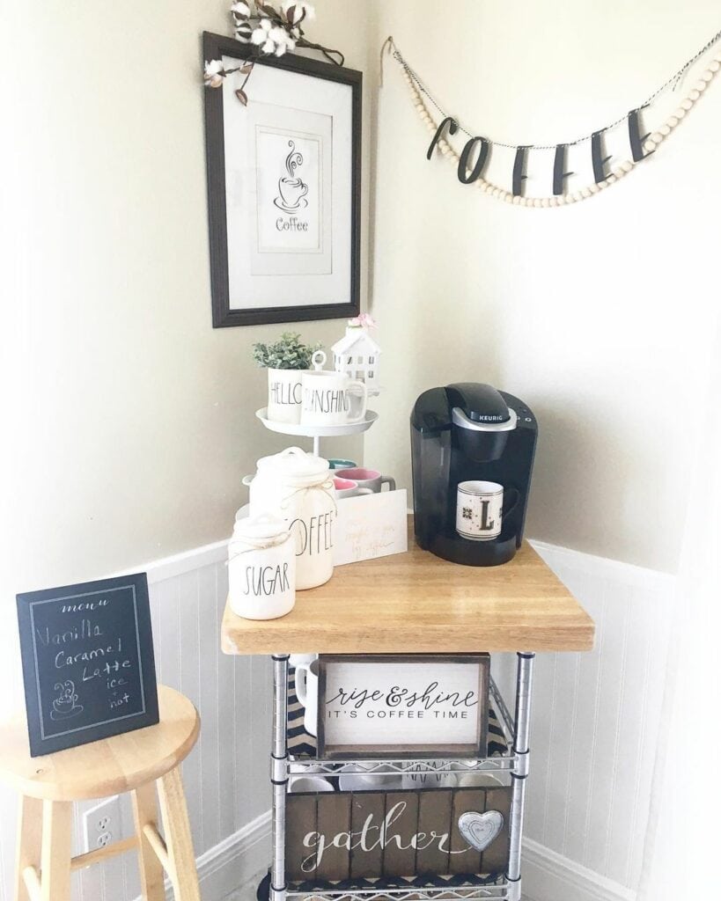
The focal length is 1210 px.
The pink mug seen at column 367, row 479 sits 2.24 meters from the camera.
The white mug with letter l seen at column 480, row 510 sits 2.11 meters from the camera.
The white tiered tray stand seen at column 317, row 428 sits 2.16 meters from the camera.
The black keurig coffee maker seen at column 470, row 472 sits 2.16 meters from the camera.
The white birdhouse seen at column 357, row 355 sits 2.27 meters from the camera.
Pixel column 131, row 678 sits 1.96 meters from the camera.
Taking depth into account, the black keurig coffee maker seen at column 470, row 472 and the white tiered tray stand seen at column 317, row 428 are 0.29 meters apart.
